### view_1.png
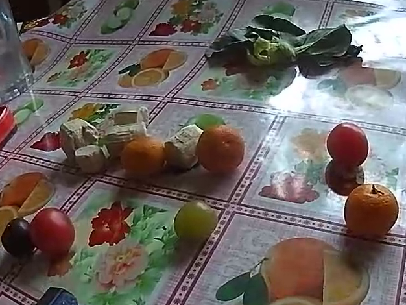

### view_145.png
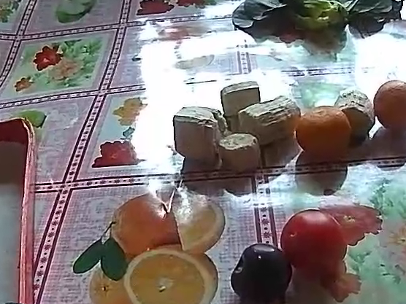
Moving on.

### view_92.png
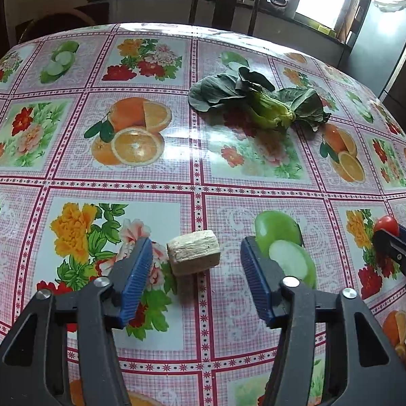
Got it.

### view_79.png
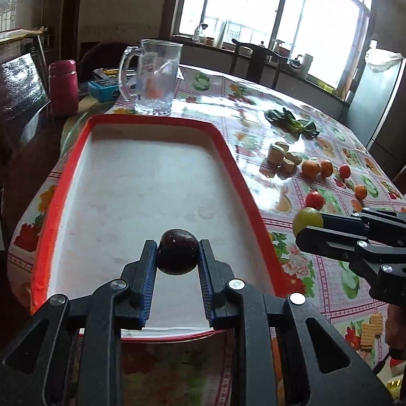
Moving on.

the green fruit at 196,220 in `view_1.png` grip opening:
0.026 m.
